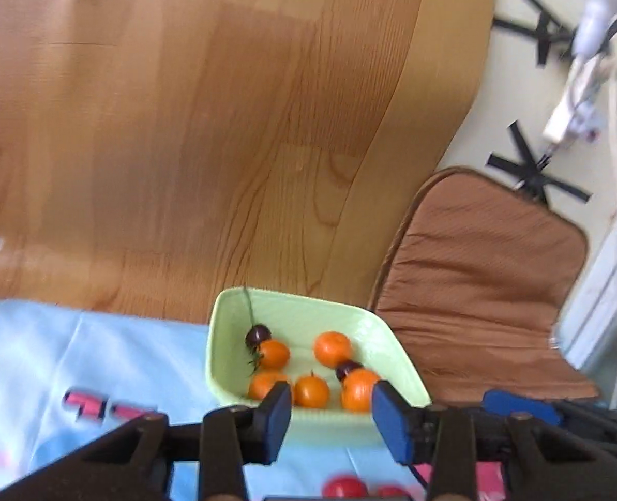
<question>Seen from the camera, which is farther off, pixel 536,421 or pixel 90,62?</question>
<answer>pixel 90,62</answer>
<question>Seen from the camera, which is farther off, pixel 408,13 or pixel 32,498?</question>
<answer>pixel 408,13</answer>
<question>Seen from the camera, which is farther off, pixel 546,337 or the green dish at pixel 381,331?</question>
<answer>pixel 546,337</answer>
